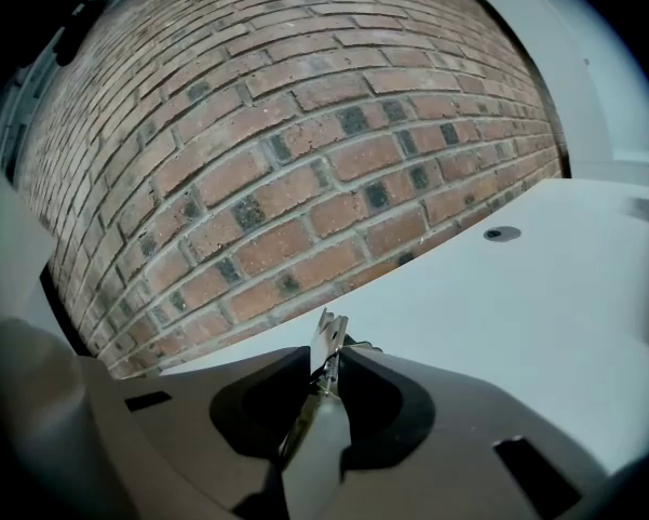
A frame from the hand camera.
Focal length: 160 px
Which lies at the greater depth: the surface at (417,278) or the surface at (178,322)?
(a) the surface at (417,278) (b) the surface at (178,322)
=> b
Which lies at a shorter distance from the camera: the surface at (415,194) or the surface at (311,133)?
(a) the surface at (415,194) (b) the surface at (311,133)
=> b
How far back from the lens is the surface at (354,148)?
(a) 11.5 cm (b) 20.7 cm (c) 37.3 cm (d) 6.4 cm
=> b
